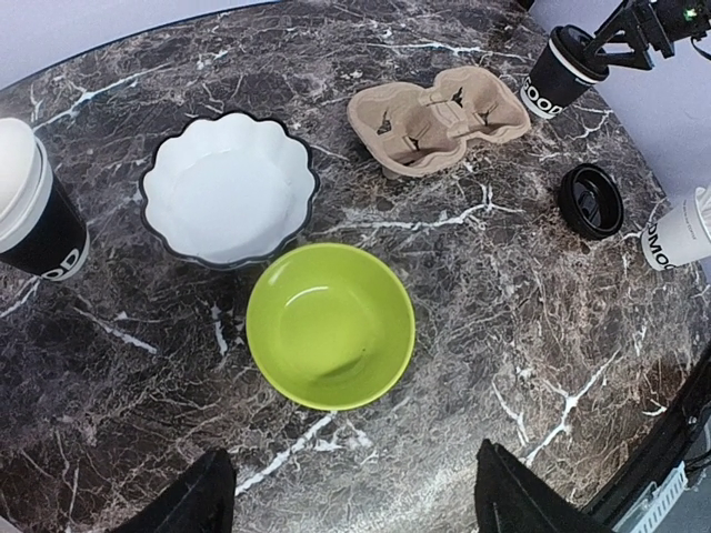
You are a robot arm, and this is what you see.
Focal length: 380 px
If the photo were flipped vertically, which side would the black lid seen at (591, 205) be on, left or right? right
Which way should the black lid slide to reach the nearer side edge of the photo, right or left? right
